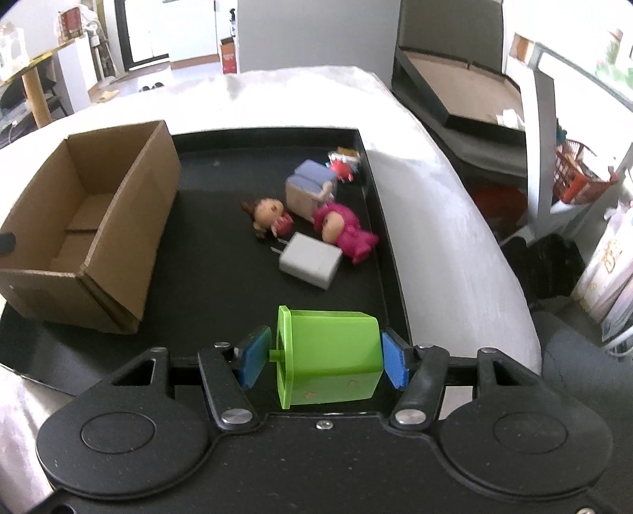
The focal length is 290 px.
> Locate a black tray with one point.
x=222, y=277
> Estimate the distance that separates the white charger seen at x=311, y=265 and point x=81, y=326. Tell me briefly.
Around 21.4 cm.
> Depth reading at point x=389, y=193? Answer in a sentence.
It's about 31.5 cm away.
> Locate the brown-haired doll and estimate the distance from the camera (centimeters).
x=269, y=218, 25.7 cm
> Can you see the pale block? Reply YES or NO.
YES
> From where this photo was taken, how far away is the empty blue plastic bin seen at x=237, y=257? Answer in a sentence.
I can't find the empty blue plastic bin in this picture.
